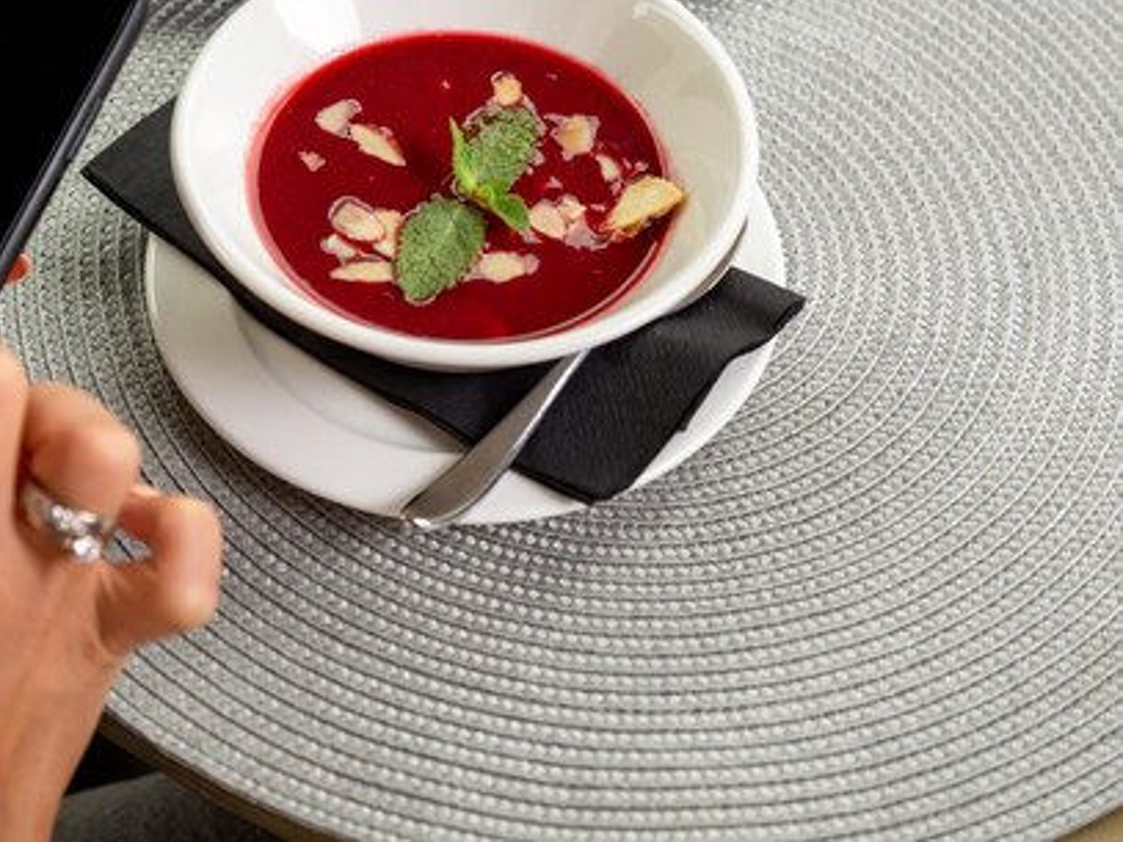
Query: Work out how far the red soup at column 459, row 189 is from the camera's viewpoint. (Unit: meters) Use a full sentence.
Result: In camera coordinates, the red soup at column 459, row 189 has a depth of 0.791 meters.
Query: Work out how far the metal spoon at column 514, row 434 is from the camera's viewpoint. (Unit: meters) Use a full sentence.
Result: In camera coordinates, the metal spoon at column 514, row 434 has a depth of 0.769 meters.
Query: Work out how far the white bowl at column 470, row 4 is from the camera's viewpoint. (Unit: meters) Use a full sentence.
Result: In camera coordinates, the white bowl at column 470, row 4 has a depth of 0.828 meters.
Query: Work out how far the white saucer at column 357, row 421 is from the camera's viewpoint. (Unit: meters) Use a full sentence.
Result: In camera coordinates, the white saucer at column 357, row 421 has a depth of 0.787 meters.
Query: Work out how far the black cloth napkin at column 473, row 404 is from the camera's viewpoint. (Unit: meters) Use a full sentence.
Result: In camera coordinates, the black cloth napkin at column 473, row 404 has a depth of 0.778 meters.
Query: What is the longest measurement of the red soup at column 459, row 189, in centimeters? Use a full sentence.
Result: In the real world, the longest dimension of the red soup at column 459, row 189 is about 11.0 centimeters.
